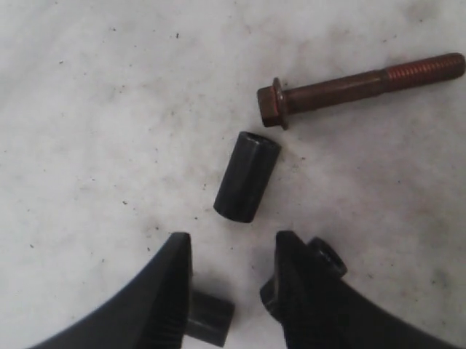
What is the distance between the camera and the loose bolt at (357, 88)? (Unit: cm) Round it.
It's roughly 13 centimetres from the lens.
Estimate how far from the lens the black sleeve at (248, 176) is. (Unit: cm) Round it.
Estimated at 14 centimetres.
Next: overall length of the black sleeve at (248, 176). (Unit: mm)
I'd guess 35 millimetres.
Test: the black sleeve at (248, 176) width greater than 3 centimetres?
No.
